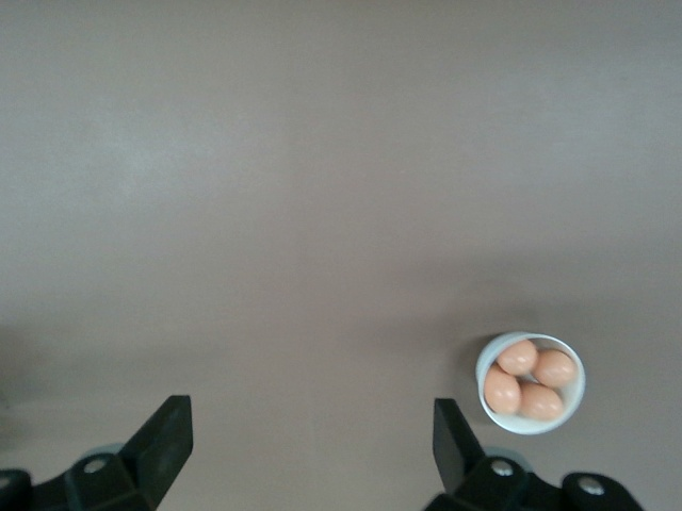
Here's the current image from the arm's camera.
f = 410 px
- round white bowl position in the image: (490, 357)
